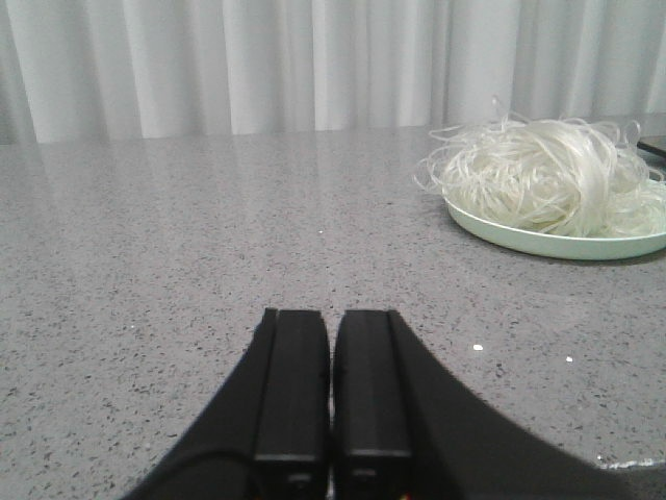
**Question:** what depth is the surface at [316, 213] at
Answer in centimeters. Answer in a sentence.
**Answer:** In this image, the depth of the surface at [316, 213] is roughly 45.5 cm.

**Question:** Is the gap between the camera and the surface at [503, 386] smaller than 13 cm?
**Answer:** No.

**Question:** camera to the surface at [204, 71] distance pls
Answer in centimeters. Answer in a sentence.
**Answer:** From the viewpoint of this photo, the surface at [204, 71] is 75.8 cm away.

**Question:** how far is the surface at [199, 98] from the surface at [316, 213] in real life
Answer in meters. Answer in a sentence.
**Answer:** distance from the surface at [316, 213] to the surface at [199, 98] is roughly 0.414 m

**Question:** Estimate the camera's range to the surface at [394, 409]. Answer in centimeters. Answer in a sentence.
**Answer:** The distance from the camera to the surface at [394, 409] is 8.4 cm.

